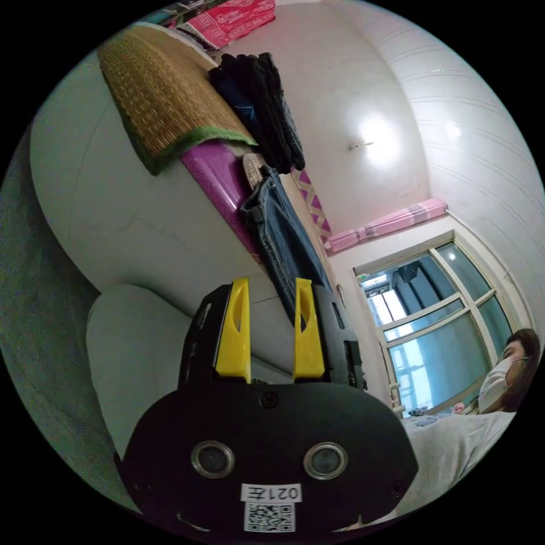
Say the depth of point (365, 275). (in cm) 191.0
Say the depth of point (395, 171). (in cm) 164.3
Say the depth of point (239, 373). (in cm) 6.0
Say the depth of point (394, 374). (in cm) 107.0
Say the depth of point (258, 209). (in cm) 19.3
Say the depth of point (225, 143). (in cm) 22.2
